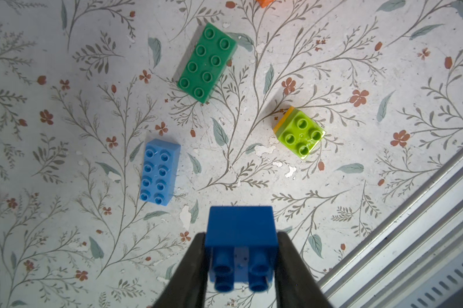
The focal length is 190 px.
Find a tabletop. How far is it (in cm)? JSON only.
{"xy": [372, 171], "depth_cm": 21.2}
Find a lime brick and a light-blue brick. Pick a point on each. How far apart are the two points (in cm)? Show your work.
Lime brick: at (301, 136), depth ~ 17.8 cm
Light-blue brick: at (160, 171), depth ~ 20.9 cm
Difference in the image plane ~ 14.7 cm
Depth difference = 20.9 - 17.8 = 3.1 cm
Straight-line distance = sqrt(difference in the image plane**2 + depth difference**2) = sqrt(14.7**2 + 3.1**2) = 15.0 cm
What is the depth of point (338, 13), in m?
0.182
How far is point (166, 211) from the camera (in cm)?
24.0
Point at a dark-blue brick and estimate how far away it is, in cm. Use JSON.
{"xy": [240, 225], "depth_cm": 8.4}
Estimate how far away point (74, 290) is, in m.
0.279
